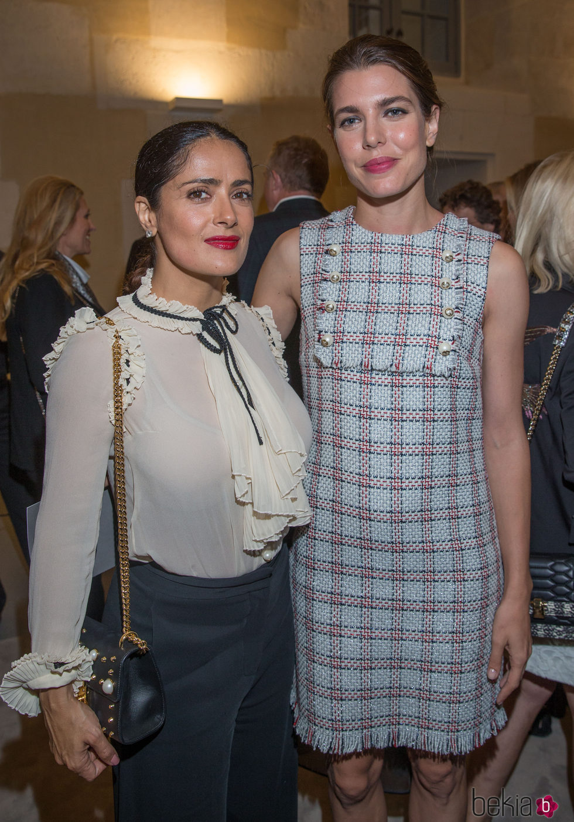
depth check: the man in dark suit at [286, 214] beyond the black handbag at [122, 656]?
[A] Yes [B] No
[A]
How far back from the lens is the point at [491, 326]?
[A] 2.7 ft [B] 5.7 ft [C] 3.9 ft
[B]
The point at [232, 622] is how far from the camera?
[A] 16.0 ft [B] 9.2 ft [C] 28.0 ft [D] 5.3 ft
[D]
